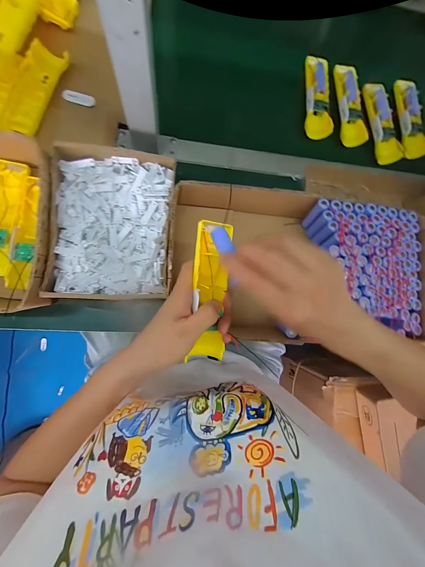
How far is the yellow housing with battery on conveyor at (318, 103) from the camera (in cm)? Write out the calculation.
Endpoints: (318, 57), (318, 140)
Real size ≈ 15.8 cm
Size in pixels = 140 − 57 = 83 px
Focal length ≈ 240 px
Depth = focal length × real size / size in pixels = 240 × 15.8 / 83 = 45.7 cm
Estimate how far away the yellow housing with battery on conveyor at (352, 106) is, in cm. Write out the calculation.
Endpoints: (346, 65), (355, 147)
Real size ≈ 16.1 cm
Size in pixels = √((355 − 346)² + (147 − 65)²) = 82 px
Depth = focal length × real size / size in pixels = 240 × 16.1 / 82 = 47.1 cm
